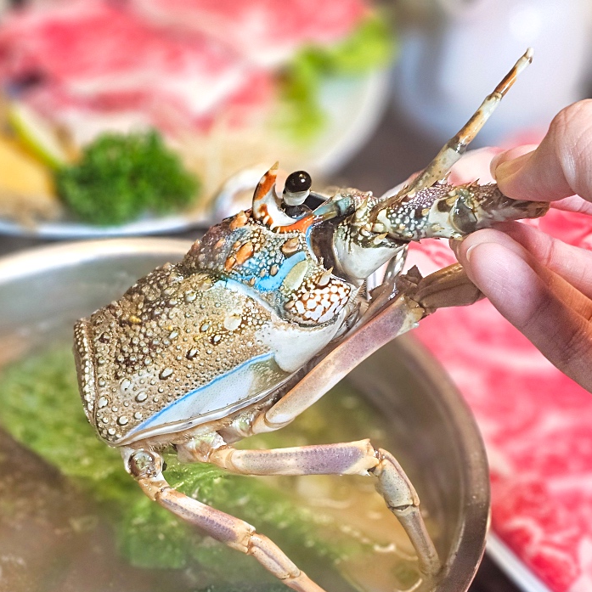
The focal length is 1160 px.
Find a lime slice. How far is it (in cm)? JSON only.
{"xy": [37, 137], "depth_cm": 51.3}
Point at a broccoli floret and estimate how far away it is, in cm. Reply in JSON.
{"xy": [126, 179], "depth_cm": 48.9}
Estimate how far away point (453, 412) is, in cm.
36.0
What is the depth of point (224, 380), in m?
0.324
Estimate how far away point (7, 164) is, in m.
0.507
